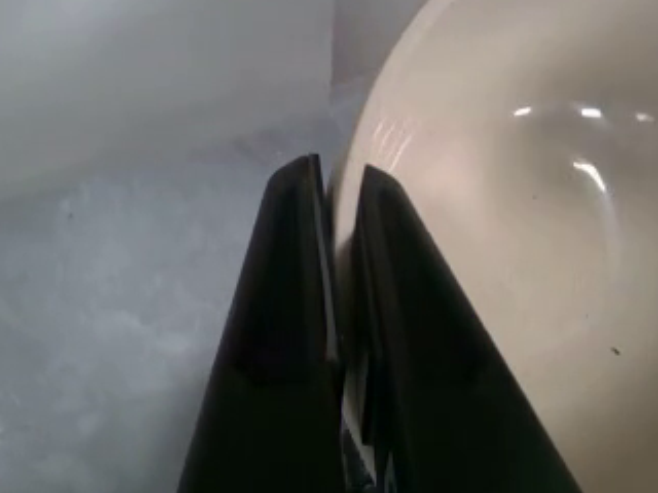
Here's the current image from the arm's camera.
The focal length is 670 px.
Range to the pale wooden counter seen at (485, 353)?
No pale wooden counter in view, so I can't say.
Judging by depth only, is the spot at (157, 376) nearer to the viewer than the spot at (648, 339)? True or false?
False.
